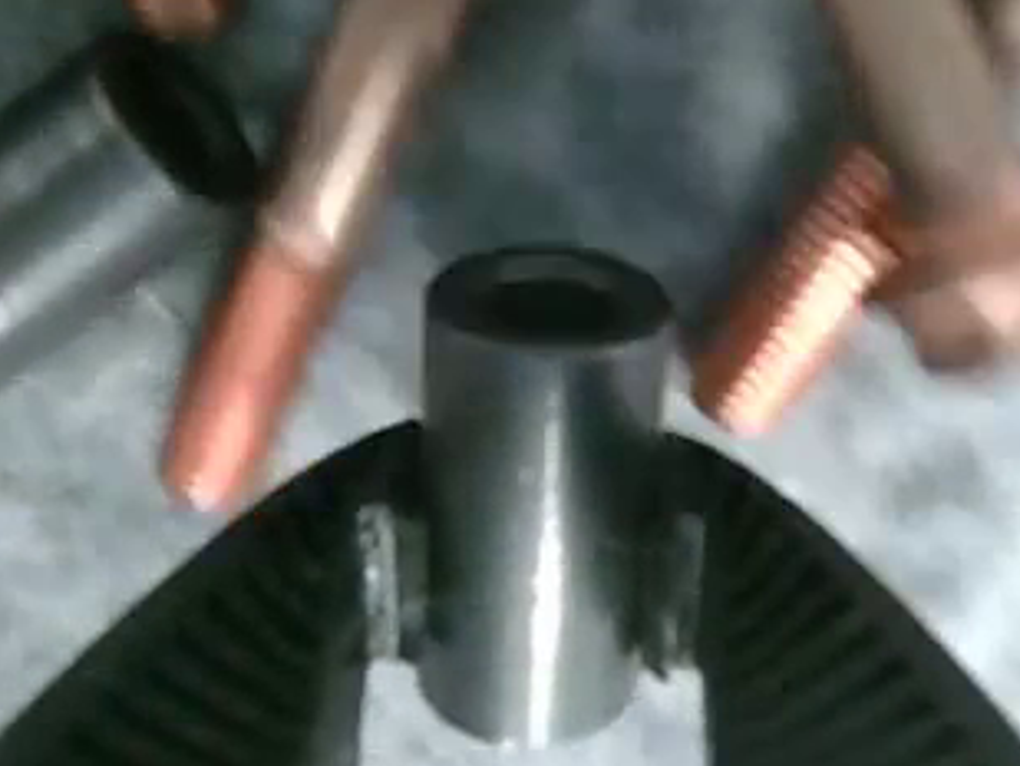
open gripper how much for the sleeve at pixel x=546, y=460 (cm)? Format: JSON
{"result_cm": 1.9}
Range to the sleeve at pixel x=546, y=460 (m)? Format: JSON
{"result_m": 0.106}
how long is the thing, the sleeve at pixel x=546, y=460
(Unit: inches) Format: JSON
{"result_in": 1.5}
